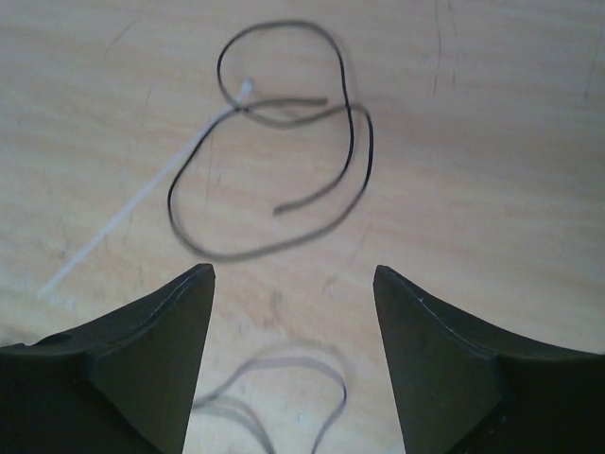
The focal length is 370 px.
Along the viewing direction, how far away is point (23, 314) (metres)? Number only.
0.318

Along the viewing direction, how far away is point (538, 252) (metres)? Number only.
0.252

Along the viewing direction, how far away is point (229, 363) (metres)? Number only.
0.286

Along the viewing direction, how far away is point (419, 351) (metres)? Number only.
0.102

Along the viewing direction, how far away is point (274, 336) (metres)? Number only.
0.281

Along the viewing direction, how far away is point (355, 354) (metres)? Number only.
0.270

